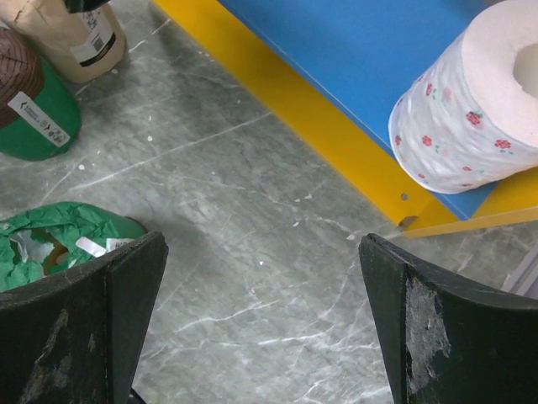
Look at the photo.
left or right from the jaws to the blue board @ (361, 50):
Right.
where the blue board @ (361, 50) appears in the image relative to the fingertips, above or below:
Above.
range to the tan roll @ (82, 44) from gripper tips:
386 millimetres.
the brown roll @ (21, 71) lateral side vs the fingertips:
Left.
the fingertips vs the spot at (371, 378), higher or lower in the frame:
Higher.
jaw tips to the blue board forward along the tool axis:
240 millimetres.
